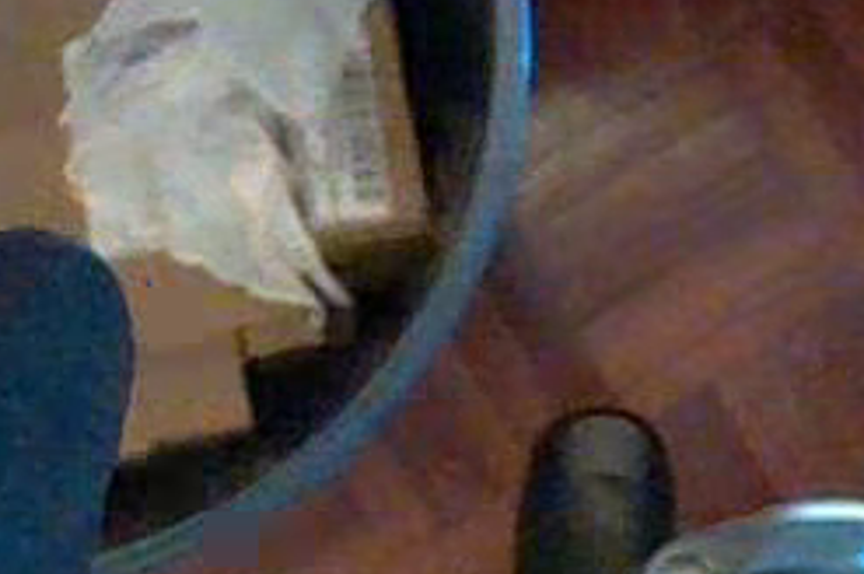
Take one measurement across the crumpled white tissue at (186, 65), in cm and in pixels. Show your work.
Actual span ≈ 11.4 cm
Opposite edges: (68, 47), (372, 95)
Span in the image = sqrt((372 - 68)^2 + (95 - 47)^2) = 308 px
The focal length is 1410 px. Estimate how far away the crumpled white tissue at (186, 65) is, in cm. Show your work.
Depth = focal length * actual span / span in the image = 1410 * 11.4 / 308 = 52.2 cm
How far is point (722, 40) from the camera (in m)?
0.653
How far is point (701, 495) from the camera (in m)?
0.639
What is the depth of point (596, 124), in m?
0.653
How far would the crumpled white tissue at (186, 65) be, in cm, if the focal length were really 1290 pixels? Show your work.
Depth = focal length * actual span / span in the image = 1290 * 11.4 / 308 = 47.7 cm
